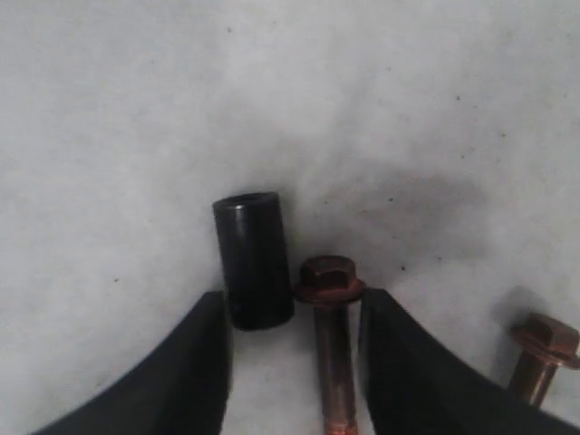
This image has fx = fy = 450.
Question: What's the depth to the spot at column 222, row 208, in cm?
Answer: Roughly 11.3 cm from the viewpoint.

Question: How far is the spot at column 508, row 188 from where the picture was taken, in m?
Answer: I'd say 0.137 m.

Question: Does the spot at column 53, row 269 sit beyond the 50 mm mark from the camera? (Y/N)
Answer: Y

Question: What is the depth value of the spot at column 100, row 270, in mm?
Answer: Maybe 125 mm.

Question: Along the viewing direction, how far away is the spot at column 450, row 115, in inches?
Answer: 5.2 in.

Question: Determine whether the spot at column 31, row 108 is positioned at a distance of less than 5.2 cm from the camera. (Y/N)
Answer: N

